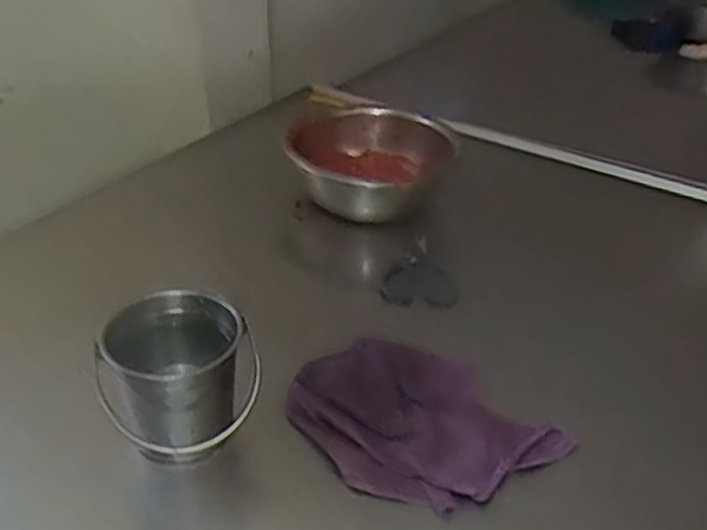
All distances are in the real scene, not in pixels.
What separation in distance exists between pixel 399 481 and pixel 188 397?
22.7 centimetres

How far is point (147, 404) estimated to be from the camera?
2.401 ft

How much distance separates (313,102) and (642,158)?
1634mm

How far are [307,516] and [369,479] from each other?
7.3 centimetres

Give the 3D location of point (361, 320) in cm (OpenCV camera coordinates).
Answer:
(1.5, 9.7, 127.7)

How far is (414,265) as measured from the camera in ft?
3.566

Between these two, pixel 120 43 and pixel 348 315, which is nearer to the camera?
pixel 348 315

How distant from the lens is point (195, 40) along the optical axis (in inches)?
66.32

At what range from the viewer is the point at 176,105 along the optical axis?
71.06 inches

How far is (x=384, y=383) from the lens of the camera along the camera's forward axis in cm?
81.5

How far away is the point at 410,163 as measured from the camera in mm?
1214

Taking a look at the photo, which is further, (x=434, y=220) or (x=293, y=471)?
(x=434, y=220)

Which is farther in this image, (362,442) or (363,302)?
(363,302)

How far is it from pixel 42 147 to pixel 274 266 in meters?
0.900

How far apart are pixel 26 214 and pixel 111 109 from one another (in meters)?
0.378

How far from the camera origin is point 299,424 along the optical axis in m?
0.790

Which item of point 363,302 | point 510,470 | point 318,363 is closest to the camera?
point 510,470

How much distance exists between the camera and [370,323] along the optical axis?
4.207ft

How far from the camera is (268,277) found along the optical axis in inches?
51.22

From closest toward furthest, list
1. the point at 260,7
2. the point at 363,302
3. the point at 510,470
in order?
1. the point at 510,470
2. the point at 363,302
3. the point at 260,7

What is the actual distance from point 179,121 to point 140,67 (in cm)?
16.9

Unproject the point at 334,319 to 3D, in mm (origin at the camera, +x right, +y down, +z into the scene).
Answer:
(-34, 96, 1291)

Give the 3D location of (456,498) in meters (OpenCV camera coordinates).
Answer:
(0.102, 0.230, 0.719)
